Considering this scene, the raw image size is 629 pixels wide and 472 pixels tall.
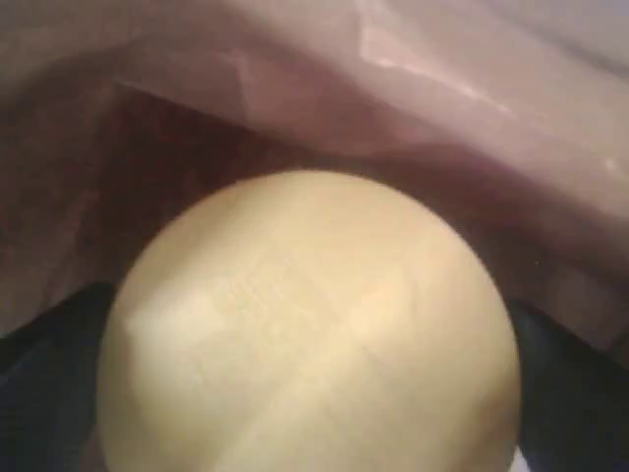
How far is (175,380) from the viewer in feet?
0.263

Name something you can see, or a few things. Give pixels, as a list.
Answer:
- tan-lidded jar (314,306)
